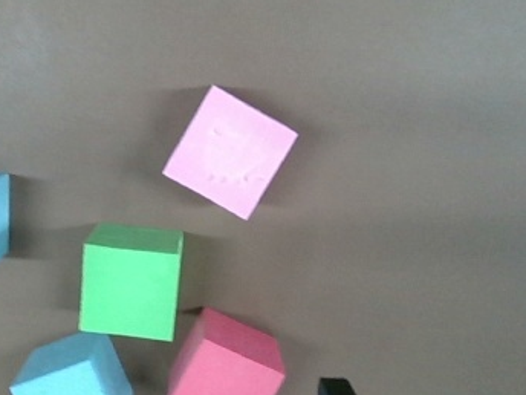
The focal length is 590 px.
**Which side of the image, right or left, is farther from the green block located at (x=132, y=264)?**
right

**Which side of the image, right or left, is nearer to the green block located at (x=132, y=264)?**
left

